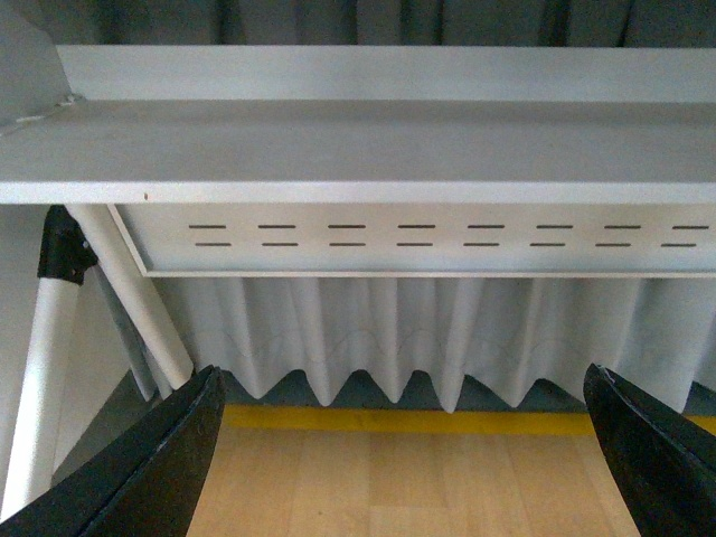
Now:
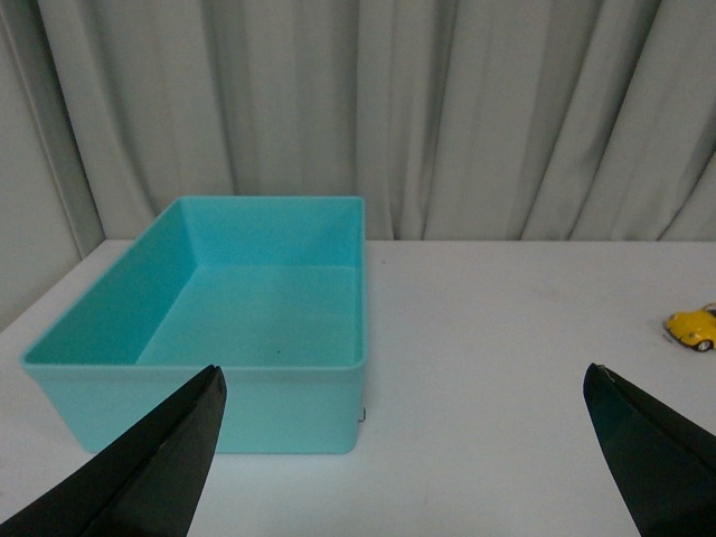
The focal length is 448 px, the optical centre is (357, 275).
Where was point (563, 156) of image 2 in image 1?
hidden
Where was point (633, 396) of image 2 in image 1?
on the gripper
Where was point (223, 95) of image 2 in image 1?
hidden
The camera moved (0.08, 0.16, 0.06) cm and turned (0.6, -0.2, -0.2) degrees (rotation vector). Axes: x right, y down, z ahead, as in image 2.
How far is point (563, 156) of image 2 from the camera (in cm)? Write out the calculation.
In image 1: hidden, so can't triangulate
Depth ≈ 60.1 cm
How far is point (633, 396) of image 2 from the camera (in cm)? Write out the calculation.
In image 1: it moves with the camera, so can't triangulate
Depth ≈ 8.7 cm
